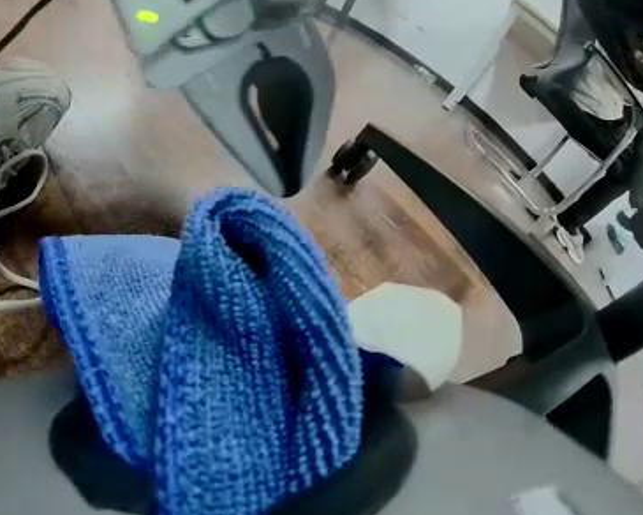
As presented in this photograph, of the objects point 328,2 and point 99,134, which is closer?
point 99,134

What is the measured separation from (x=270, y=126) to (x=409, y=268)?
28.1 centimetres

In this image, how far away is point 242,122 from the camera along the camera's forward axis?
0.135 meters

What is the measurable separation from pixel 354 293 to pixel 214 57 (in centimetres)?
25.7

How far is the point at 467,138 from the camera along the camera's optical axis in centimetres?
126.9

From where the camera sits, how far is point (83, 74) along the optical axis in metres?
0.230

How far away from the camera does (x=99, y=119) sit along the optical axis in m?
0.219

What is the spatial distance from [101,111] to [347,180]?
366 mm

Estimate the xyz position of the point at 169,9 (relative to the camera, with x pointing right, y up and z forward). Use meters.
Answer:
(-0.049, 0.089, 0.059)

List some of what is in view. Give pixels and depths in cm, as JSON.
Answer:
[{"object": "blue cloth", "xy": [206, 330], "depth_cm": 6.1}]

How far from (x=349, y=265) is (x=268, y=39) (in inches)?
9.74

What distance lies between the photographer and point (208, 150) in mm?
292

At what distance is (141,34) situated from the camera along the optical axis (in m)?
0.059

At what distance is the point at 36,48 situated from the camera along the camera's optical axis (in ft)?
0.637

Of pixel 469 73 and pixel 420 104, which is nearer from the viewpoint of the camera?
pixel 420 104

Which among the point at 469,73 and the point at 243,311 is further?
the point at 469,73

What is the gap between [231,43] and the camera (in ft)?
0.324

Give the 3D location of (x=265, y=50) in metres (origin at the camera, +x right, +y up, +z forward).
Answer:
(-0.024, 0.112, 0.116)
